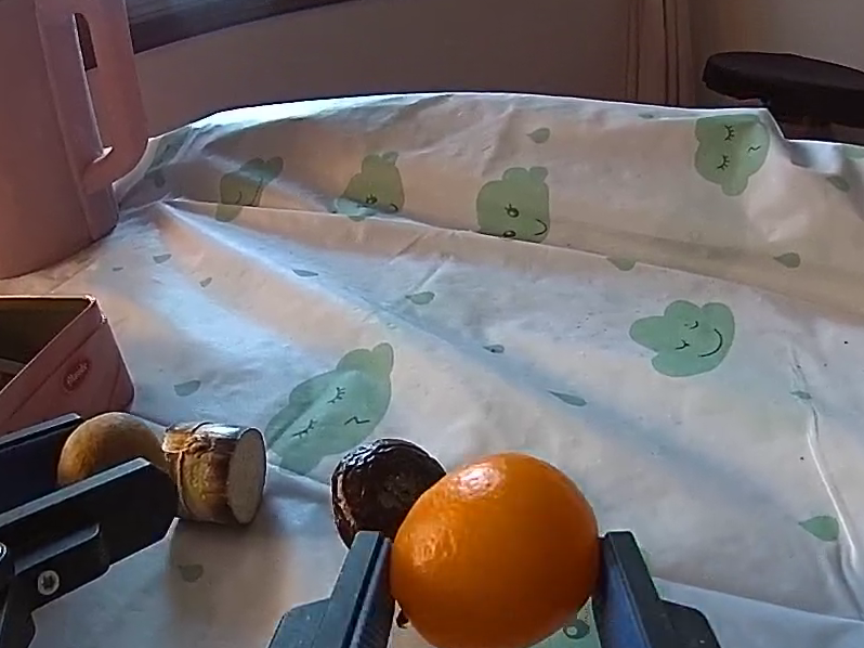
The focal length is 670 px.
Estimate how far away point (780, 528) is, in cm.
18.6
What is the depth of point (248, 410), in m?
0.250
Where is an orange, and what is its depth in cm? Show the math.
Position in the image: (495, 557)
Edge pixels: (405, 611), (586, 500)
Apparent size = sqrt((586 - 405)**2 + (611 - 500)**2) = 212 px
True size ~ 3.7 cm
Depth = focal length * true size / apparent size = 670 * 3.7 / 212 = 11.7 cm
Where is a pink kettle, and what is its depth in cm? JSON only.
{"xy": [38, 137], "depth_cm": 36.5}
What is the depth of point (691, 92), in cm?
218.7
